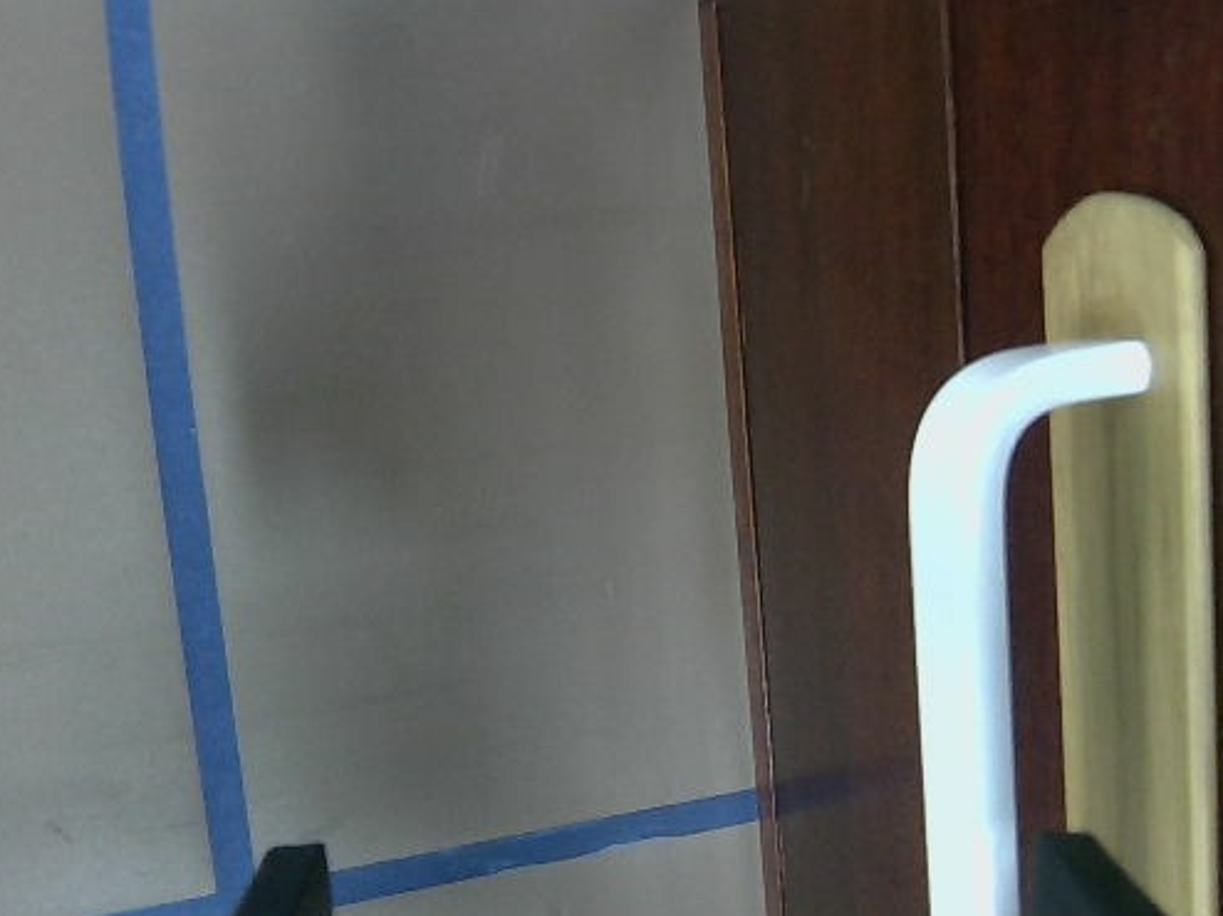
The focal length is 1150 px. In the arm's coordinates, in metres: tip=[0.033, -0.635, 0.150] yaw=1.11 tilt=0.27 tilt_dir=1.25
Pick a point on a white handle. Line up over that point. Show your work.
White handle: pixel (981, 412)
Spot straight below the gripper: (481, 629)
Gap right in the picture ≈ 0.042 m
Gap up in the picture ≈ 0.062 m
Picture right, in the arm's axes = (cos(yaw), sin(yaw)) = (cos(1.11), sin(1.11)) = (0.445, 0.896)
Picture up, in the arm's axes = (-sin(yaw), cos(yaw)) = (-0.896, 0.445)
Move = gap right · picture right + gap up · picture up = 0.042 · (0.445, 0.896) + 0.062 · (-0.896, 0.445) = (-0.037, 0.065) m
Target = tip + move = (0.033, -0.635) + (-0.037, 0.065) = (-0.004, -0.570) m
Length of the move = √((-0.037)² + 0.065²) = 0.075 m
Lined up already (within 0.02 m)? 0.075 ≥ 0.02, so no
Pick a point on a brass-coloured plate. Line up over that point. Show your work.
Brass-coloured plate: pixel (1125, 261)
Spot straight below the gripper: (481, 629)
Gap right in the picture ≈ 0.064 m
Gap up in the picture ≈ 0.082 m
Picture right, in the arm's axes = (cos(yaw), sin(yaw)) = (cos(1.11), sin(1.11)) = (0.445, 0.896)
Picture up, in the arm's axes = (-sin(yaw), cos(yaw)) = (-0.896, 0.445)
Move = gap right · picture right + gap up · picture up = 0.064 · (0.445, 0.896) + 0.082 · (-0.896, 0.445) = (-0.045, 0.094) m
Target = tip + move = (0.033, -0.635) + (-0.045, 0.094) = (-0.012, -0.541) m
Length of the move = √((-0.045)² + 0.094²) = 0.104 m
Lined up already (within 0.02 m)? 0.104 ≥ 0.02, so no
